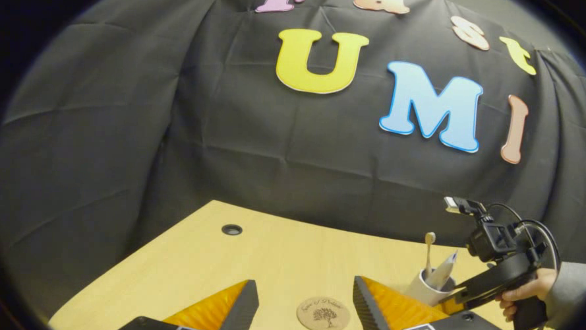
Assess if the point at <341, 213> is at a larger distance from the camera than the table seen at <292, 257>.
yep
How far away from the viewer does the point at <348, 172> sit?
The camera is 743 mm from the point at <348, 172>.
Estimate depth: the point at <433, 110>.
Roughly 642 mm.
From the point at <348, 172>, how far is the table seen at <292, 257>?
Around 405 mm, point to point.
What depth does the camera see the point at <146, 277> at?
It's roughly 280 mm from the lens.
